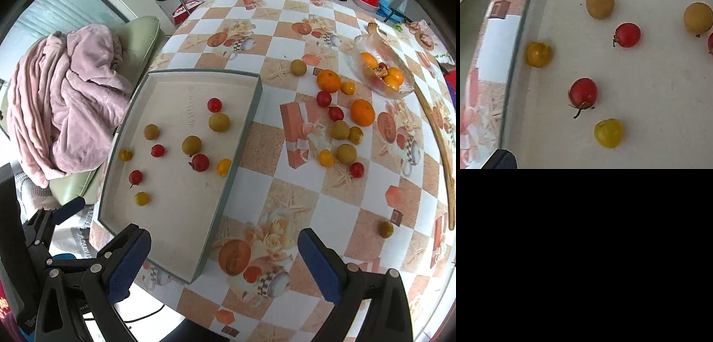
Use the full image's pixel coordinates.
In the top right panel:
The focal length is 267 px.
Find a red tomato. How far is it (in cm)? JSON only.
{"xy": [583, 92], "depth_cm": 19.9}
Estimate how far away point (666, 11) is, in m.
0.23
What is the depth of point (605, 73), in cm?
21.9
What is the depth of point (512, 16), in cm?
23.9
